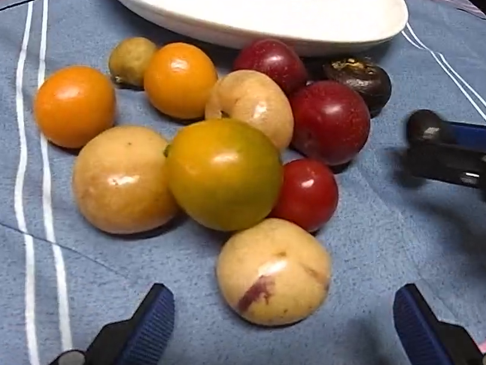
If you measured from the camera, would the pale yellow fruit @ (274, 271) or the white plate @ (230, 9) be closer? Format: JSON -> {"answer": "pale yellow fruit"}
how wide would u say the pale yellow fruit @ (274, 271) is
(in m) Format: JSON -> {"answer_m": 0.039}
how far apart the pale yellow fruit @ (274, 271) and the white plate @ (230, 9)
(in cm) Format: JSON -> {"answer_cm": 20.3}
